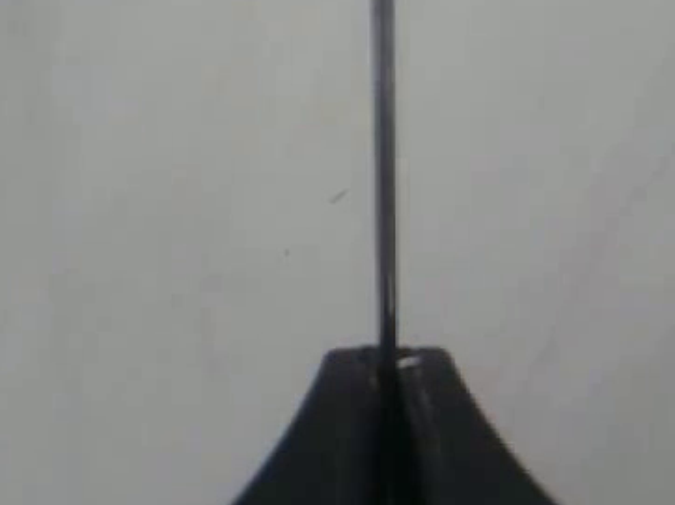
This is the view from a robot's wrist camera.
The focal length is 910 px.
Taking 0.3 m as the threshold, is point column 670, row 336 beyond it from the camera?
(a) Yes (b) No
(b)
